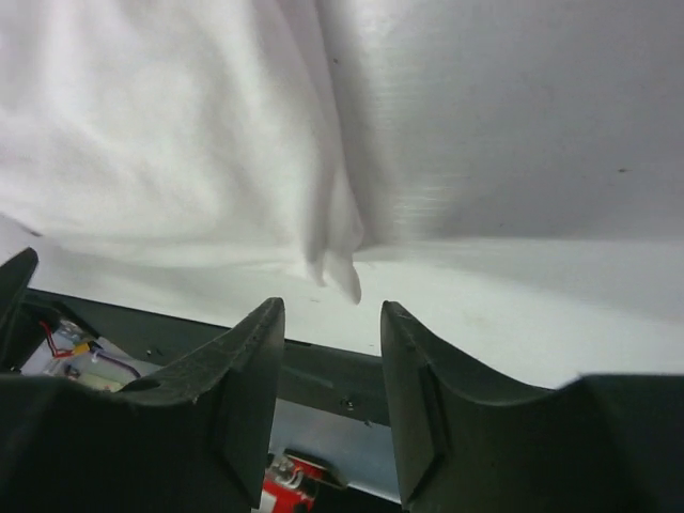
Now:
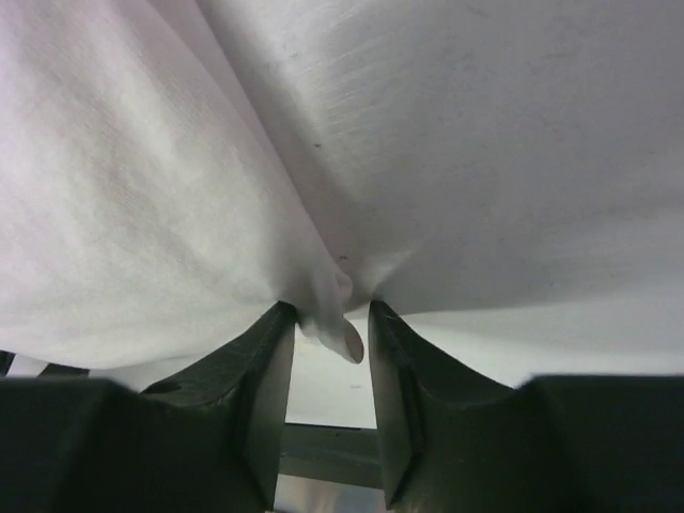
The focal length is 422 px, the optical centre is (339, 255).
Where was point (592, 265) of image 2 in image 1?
[538, 215]
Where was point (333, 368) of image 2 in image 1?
[302, 280]
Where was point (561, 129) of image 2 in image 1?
[537, 89]
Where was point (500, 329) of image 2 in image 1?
[454, 263]
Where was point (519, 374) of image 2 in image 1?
[461, 308]
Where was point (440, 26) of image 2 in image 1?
out of view
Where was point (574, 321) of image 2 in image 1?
[515, 263]
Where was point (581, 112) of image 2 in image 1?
[556, 78]
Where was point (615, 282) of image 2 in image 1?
[553, 233]
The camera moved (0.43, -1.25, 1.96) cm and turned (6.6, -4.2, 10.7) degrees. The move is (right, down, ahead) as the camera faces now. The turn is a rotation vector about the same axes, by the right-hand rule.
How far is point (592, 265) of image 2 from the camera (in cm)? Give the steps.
Match in image 1: (538, 215)
Lens distortion: small
With the camera's turn undone = (538, 215) rotated by (-6.6, 4.2, -10.7) degrees = (568, 223)
Parallax in y = 223 − 265 = -42 px
Pixels from centre = 223 − 255 = -32 px
Depth = (focal length × move down − pixels from centre × move ahead) ÷ parallax = (422 × (-1.25) − (-32) × 1.96) ÷ (-42) = (-527.5 − (-62.72)) ÷ (-42) = -464.78 ÷ (-42) = 11.1 cm
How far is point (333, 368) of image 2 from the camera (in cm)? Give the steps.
Match in image 1: (302, 280)
Lens distortion: small
With the camera's turn undone = (302, 280) rotated by (-6.6, 4.2, -10.7) degrees = (342, 333)
Parallax in y = 333 − 368 = -35 px
Pixels from centre = 333 − 255 = 78 px
Depth = (focal length × move down − pixels from centre × move ahead) ÷ parallax = (422 × (-1.25) − 78 × 1.96) ÷ (-35) = (-527.5 − 152.88) ÷ (-35) = -680.38 ÷ (-35) = 19.4 cm
